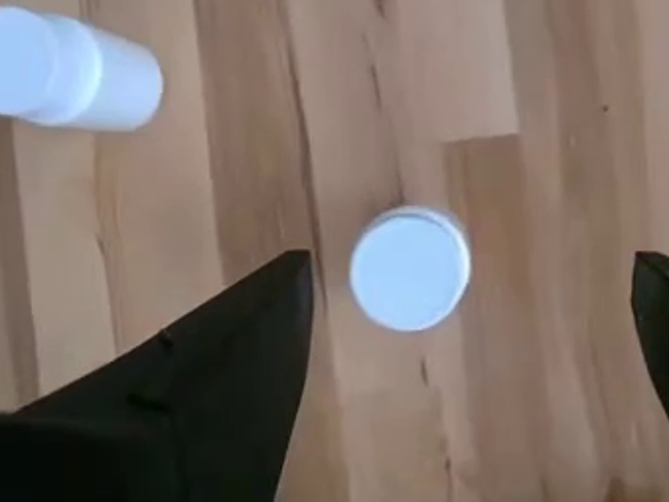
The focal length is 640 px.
how much to move the arm left or right and up or down so it lines up with the white bottle at (48, 72)
Report lengths in cm.
=> left: 13.0, up: 1.2
Along the tool's pointing axis, how far past the tip is the white bottle at (48, 72)? Report lengths in cm. Just the number.
=> 10.5
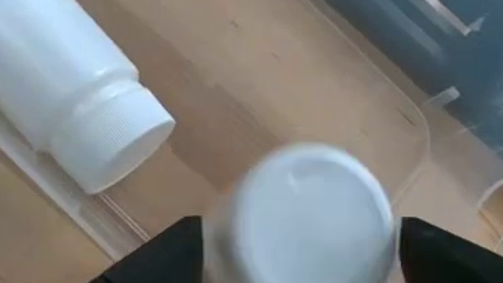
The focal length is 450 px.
how much to move the arm left or right and up or down so it lines up with the white bottle at (35, 51)
Report lengths in cm.
=> left: 7.4, up: 4.0
Along the tool's pointing axis, how far past the tip is the white bottle at (35, 51)? Report lengths in cm. Just the number.
=> 2.9
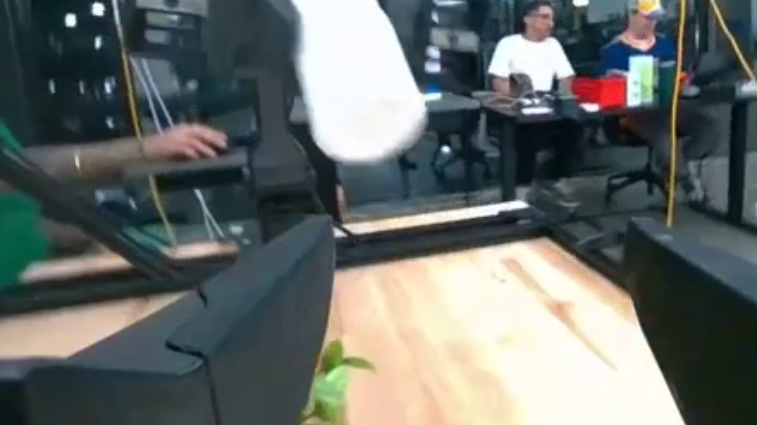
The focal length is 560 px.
how much to move the arm left or right and up or down so it lines up with the plant at (324, 410)
Report lengths in cm.
=> left: 6.7, down: 16.8
Along the tool's pointing axis, how far past the tip is the plant at (324, 410)? Report lengths in cm. Just the number.
=> 11.9
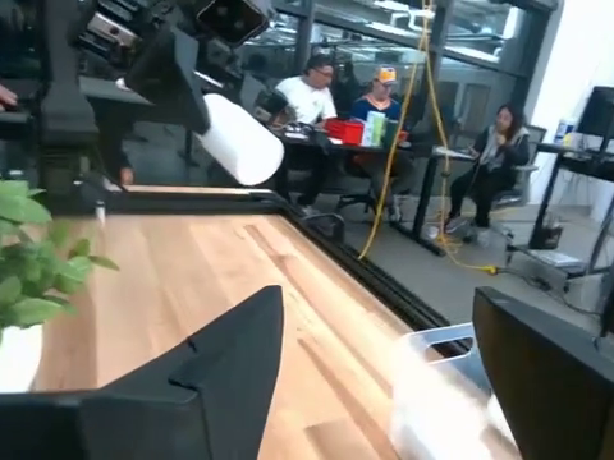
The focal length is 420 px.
Along the tool's pointing axis, how far past the tip is the plant at (3, 280)? Report lengths in cm. Just the number.
=> 11.2
